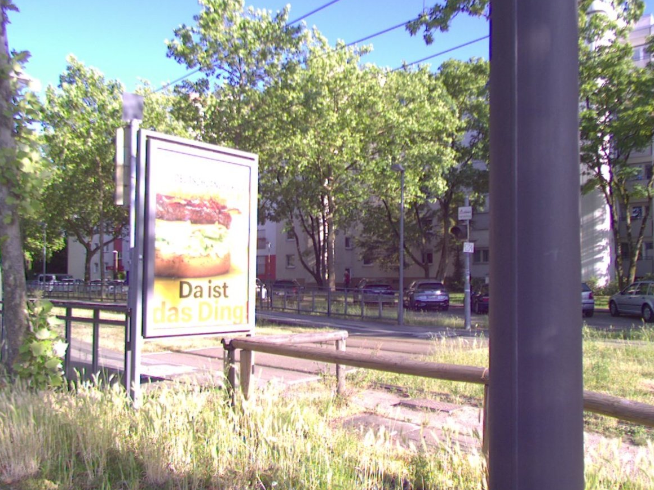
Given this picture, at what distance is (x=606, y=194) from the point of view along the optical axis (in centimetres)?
3193

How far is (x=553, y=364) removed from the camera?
827 centimetres

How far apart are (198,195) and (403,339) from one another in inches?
334

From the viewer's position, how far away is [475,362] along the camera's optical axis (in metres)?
8.81

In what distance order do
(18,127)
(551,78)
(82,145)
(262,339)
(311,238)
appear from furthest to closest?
(311,238)
(82,145)
(18,127)
(262,339)
(551,78)

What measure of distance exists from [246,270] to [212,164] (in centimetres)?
117

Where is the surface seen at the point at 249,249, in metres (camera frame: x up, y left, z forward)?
(-0.05, 0.86, 6.23)

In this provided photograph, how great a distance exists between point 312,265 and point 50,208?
861 inches

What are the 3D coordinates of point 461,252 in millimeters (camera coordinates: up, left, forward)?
(-564, -10683, 44644)

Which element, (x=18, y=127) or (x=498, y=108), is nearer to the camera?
(x=498, y=108)

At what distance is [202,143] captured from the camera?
5839mm

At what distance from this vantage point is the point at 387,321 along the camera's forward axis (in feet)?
56.4

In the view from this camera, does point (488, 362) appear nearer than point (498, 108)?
No

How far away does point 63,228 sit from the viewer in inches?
2255

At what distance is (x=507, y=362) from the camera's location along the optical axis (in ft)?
27.6

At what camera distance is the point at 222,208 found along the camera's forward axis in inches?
233

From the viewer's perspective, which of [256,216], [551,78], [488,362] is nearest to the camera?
[551,78]

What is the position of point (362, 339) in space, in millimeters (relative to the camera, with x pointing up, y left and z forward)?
(-2202, -856, 13355)

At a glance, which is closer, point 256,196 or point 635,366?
point 256,196

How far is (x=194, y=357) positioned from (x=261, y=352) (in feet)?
4.51

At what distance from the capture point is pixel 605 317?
2224 cm

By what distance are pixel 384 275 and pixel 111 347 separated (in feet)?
137

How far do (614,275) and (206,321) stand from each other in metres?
38.9
